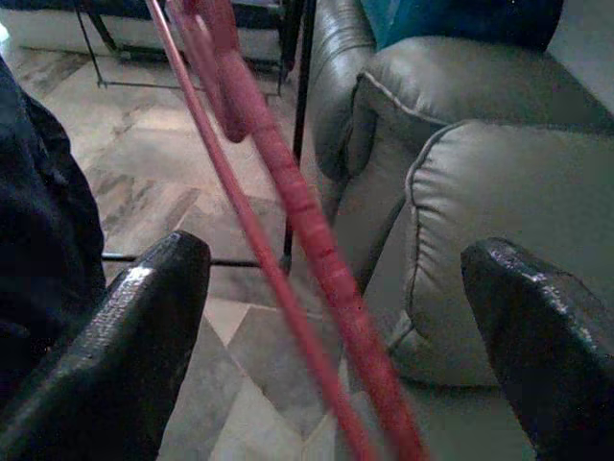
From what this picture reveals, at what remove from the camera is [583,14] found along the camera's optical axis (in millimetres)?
434

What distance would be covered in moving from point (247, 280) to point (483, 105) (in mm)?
603

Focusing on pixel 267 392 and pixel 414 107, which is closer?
pixel 414 107

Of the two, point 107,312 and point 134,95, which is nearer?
point 107,312

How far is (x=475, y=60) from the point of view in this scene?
444 mm

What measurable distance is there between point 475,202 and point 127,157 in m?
0.954

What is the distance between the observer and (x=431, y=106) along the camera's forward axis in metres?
0.401

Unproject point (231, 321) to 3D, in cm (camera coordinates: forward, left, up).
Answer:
(79.7, 15.1, -19.3)

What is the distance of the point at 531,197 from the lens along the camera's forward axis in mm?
321

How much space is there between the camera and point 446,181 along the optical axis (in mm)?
337

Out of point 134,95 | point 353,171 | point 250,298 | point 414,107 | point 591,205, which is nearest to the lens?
point 591,205

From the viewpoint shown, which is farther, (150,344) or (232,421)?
(232,421)

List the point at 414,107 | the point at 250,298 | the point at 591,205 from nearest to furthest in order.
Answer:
1. the point at 591,205
2. the point at 414,107
3. the point at 250,298

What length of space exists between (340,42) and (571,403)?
27.84 inches

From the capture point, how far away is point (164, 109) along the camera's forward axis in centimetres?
114.5

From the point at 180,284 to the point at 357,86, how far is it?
0.506 metres

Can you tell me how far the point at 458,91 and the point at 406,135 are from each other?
0.068 meters

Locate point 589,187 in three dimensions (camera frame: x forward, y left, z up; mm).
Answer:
(330, -244, 34)

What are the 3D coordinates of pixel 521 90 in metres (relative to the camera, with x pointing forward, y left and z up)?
(0.419, -0.235, 0.149)

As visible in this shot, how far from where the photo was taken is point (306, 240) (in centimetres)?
7.2

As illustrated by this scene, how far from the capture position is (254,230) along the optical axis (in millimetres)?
147

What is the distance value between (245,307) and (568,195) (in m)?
0.635

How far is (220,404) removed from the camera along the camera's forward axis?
0.706 m
